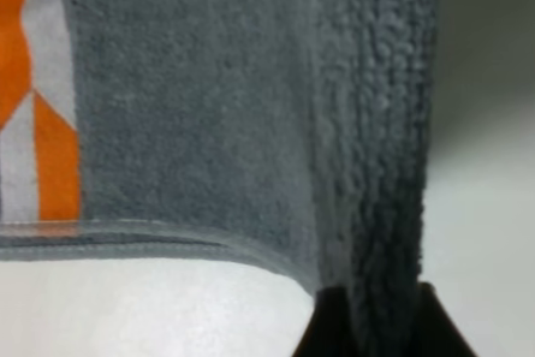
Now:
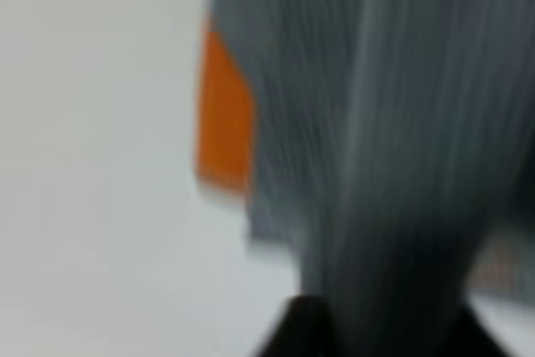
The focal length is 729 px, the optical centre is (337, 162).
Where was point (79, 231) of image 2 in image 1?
out of view
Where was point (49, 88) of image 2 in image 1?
out of view
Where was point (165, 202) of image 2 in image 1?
out of view
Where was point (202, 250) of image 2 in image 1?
out of view
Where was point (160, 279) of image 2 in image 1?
out of view
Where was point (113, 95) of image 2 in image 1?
out of view
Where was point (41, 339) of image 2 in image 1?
out of view
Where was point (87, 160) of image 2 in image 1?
out of view
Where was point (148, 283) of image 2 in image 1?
out of view
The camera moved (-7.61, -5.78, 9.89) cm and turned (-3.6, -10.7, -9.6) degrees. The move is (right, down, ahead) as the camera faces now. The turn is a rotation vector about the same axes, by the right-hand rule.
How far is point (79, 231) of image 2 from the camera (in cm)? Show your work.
Same point in image 1: out of view, so can't triangulate
Estimated depth ≈ 22.2 cm
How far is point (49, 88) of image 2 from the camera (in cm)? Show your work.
Same point in image 1: out of view, so can't triangulate
Estimated depth ≈ 21.6 cm
